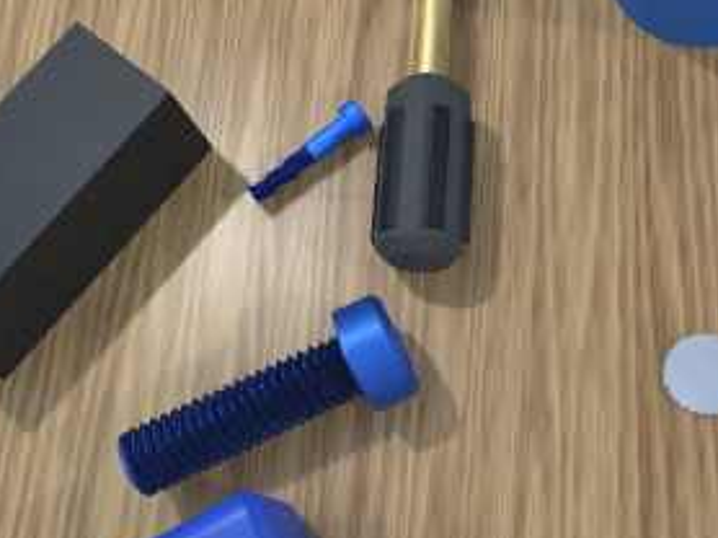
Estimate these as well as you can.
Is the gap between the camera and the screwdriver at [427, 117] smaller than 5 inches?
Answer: No.
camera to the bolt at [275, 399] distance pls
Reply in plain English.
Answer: Maybe 7.8 inches.
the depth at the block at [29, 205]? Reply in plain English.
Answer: The depth is 8.4 inches.
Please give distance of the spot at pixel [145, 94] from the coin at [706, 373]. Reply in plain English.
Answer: I'd say 5.6 inches.
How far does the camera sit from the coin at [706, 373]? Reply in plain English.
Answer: Roughly 7.8 inches.
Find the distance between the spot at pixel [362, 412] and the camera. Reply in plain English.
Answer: 8.3 inches, roughly.
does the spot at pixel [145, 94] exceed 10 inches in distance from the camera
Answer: No.
